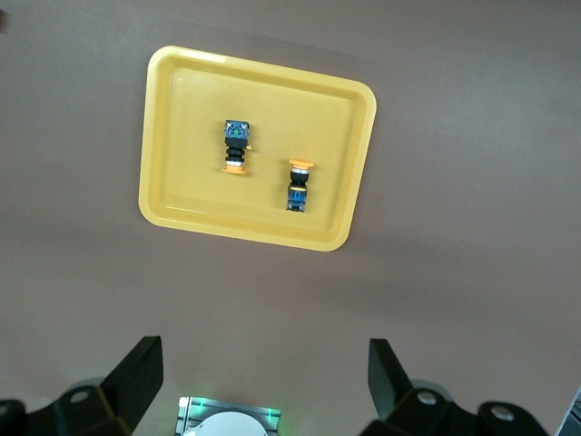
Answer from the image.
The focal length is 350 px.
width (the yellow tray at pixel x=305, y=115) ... 33.2 centimeters
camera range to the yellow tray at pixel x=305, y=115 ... 54.4 centimeters
